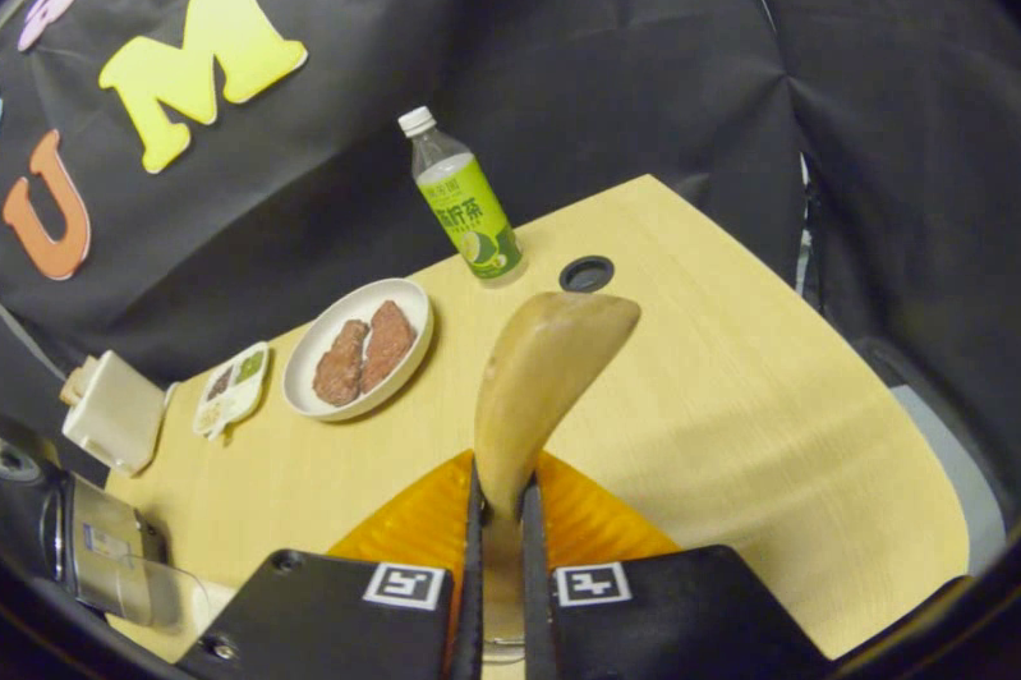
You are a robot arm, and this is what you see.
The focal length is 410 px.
> To increase the gap between the green bottle at (461,200) and the small snack packet at (230,389) by moving only the green bottle at (461,200), do I sweep it right or left in the image?
Right
> In the camera image, is it false that the green bottle at (461,200) isn't on the small snack packet at (230,389)'s right?
Yes
> If a loop walks image rows from top to bottom, which of the small snack packet at (230,389) or the green bottle at (461,200) does it hit first?
The green bottle
